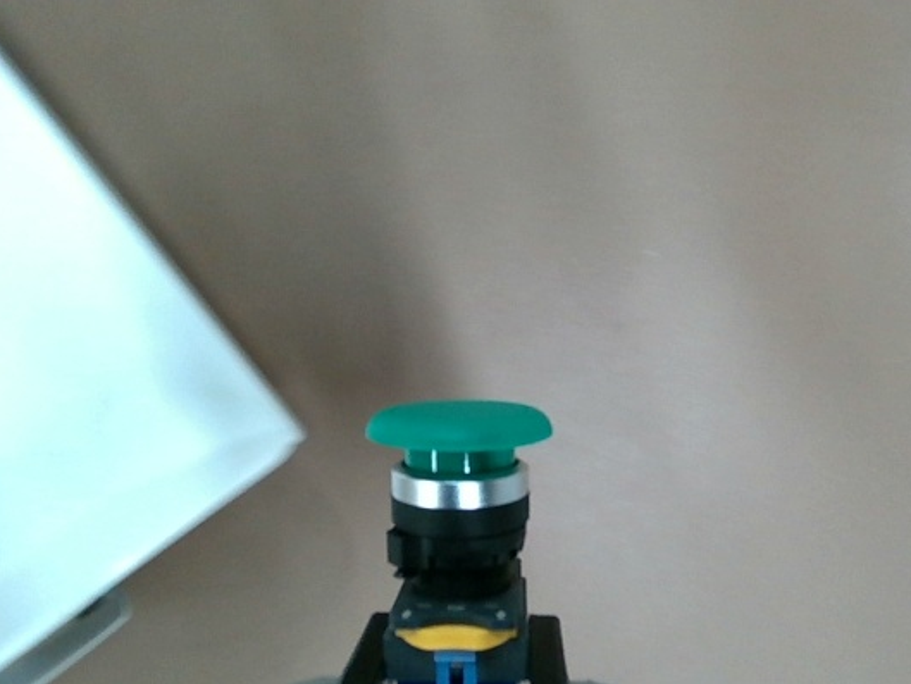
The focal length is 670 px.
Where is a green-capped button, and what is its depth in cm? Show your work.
Location: (452, 438)
Edges: (369, 438), (545, 438)
Size in pixels = 545 - 369 = 176 px
Actual size ≈ 3.6 cm
Distance from the camera = focal length * actual size / size in pixels = 670 * 3.6 / 176 = 13.7 cm
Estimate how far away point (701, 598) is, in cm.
37.4
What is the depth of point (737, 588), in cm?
37.4
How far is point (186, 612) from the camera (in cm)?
36.0
